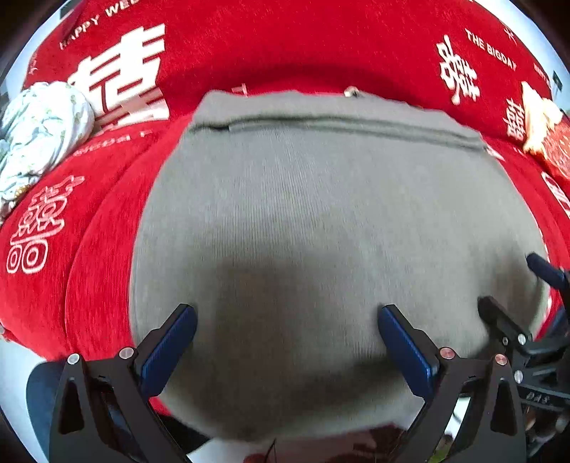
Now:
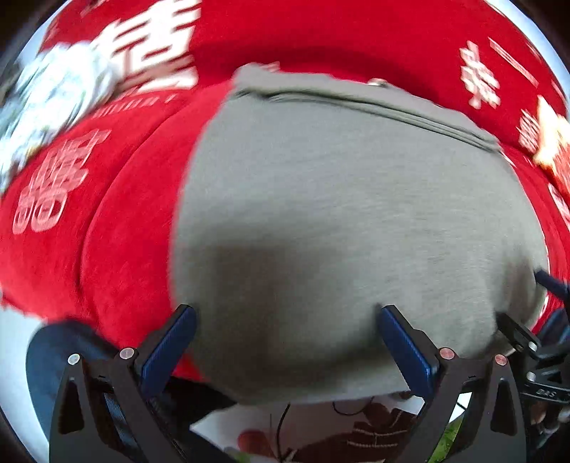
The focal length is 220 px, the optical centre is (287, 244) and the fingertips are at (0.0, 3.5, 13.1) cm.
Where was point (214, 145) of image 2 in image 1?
[171, 189]
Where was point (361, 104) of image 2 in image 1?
[324, 122]
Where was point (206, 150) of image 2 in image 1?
[163, 195]
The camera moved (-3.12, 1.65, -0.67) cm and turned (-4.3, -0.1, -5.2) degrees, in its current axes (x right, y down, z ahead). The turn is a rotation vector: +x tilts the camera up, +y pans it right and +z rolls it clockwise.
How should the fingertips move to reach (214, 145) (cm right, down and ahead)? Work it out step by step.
Same point in image 1: (171, 189)
Lens distortion: too large to triangulate
Estimated depth ≈ 15.4 cm
Right of the camera ≈ -5.7 cm
Down from the camera ≈ -7.8 cm
Offset = (right, down, depth) - fingertips = (-5.7, -7.8, 15.4) - (0.0, 3.5, 13.1) = (-5.7, -11.3, 2.3) cm
Would closing now pinch that exact spot? no
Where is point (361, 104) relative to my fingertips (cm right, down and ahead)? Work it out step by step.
Same point in image 1: (324, 122)
Lens distortion: too large to triangulate
Estimated depth ≈ 19.8 cm
Right of the camera ≈ 8.2 cm
Down from the camera ≈ -15.4 cm
Offset = (right, down, depth) - fingertips = (8.2, -15.4, 19.8) - (0.0, 3.5, 13.1) = (8.2, -18.9, 6.7) cm
Would closing now pinch that exact spot? no
